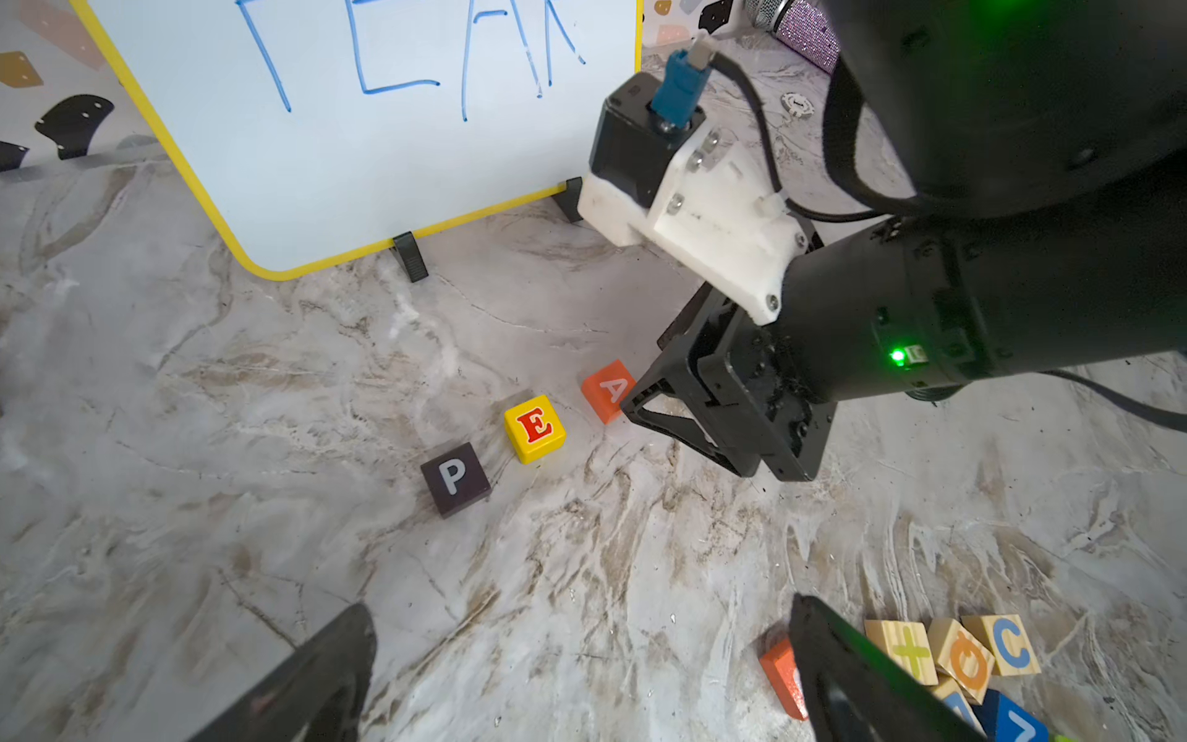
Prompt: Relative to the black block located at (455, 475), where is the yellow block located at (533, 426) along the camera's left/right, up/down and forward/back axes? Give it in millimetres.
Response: 42 millimetres to the right, 24 millimetres up, 16 millimetres forward

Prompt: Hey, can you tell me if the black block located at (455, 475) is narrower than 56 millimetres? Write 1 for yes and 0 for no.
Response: 1

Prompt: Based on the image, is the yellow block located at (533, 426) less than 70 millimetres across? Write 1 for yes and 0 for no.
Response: 1

